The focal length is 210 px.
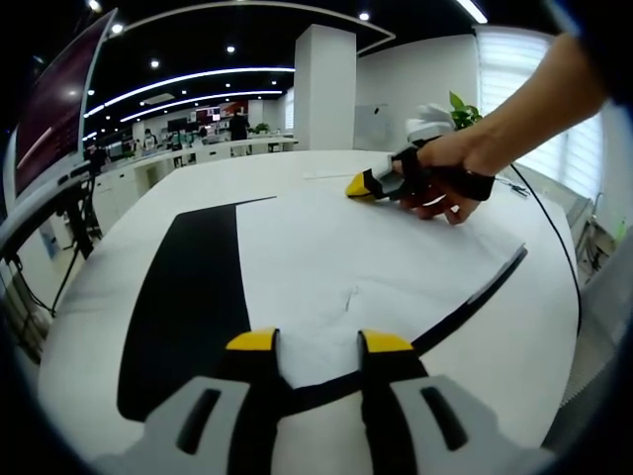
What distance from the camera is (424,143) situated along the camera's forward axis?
0.747 feet

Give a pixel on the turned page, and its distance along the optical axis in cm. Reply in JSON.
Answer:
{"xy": [346, 248], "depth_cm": 20.3}

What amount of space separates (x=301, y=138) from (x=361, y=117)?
1.27 m

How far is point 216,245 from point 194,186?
34.3 cm

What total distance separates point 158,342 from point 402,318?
17.3 centimetres

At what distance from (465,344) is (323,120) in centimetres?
295.2

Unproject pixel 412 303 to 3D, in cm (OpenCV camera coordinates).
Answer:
(6.9, 4.8, 13.6)

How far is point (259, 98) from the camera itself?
219.83 inches

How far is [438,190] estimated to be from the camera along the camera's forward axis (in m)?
0.24

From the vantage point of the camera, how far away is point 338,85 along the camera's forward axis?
2.35 m

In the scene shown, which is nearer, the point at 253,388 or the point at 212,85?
the point at 253,388

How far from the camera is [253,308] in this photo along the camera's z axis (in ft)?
0.46

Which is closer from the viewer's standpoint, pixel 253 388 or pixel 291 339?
pixel 253 388

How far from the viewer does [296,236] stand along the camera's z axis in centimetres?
22.7

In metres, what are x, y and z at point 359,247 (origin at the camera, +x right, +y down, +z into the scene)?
(0.040, 0.010, 0.203)

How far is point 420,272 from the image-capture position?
0.543 ft

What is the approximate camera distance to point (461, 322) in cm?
12.3
